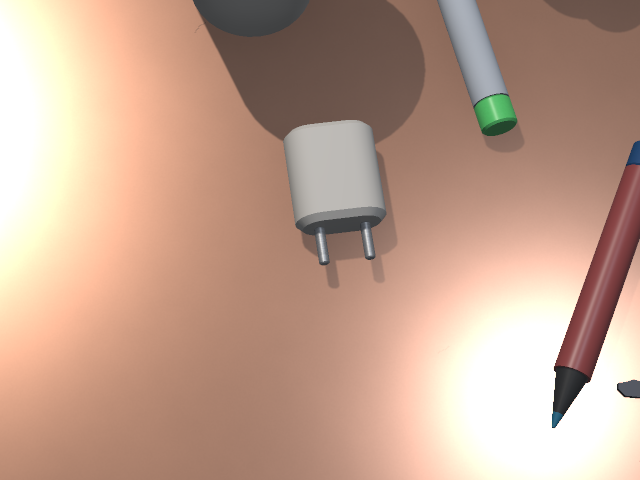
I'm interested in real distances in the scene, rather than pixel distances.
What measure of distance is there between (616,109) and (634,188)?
46 mm

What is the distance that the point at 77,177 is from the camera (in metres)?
0.644

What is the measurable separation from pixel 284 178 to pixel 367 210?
4.5 centimetres

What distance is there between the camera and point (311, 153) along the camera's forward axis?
62.7 centimetres

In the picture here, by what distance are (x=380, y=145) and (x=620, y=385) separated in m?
0.143

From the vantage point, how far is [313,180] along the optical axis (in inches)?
24.55

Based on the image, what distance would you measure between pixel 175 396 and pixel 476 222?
0.146m

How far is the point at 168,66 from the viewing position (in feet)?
2.177

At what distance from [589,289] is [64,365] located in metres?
0.215

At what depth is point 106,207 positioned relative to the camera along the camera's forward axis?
0.639 m

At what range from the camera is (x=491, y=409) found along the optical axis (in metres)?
0.616

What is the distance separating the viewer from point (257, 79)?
0.663 m

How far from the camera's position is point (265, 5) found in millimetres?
636

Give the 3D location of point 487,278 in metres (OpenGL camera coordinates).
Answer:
(0.070, -0.016, -0.636)

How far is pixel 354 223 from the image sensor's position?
0.629 meters

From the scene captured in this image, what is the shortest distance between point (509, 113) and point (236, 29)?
4.87 inches

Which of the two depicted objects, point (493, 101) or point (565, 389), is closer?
point (565, 389)

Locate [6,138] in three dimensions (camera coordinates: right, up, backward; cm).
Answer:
(-13.3, 4.3, -64.8)

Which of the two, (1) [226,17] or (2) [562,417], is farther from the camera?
(1) [226,17]

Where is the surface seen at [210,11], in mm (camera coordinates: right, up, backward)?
(-47, 98, -656)
